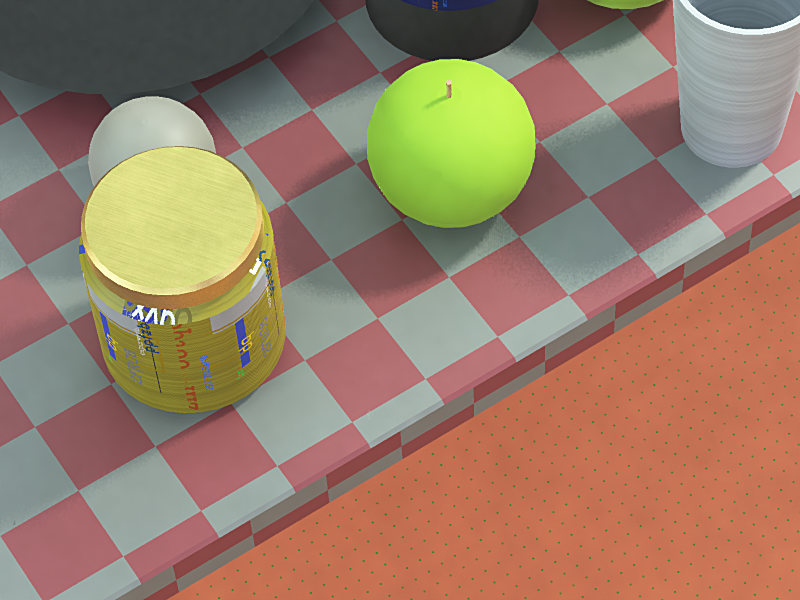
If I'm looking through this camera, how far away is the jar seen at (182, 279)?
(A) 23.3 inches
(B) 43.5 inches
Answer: B
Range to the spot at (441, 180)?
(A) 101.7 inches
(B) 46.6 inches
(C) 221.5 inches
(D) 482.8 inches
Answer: B
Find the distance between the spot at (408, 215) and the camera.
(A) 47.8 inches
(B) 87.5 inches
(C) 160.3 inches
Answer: A
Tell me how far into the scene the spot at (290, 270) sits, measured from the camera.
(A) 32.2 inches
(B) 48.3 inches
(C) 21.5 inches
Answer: B
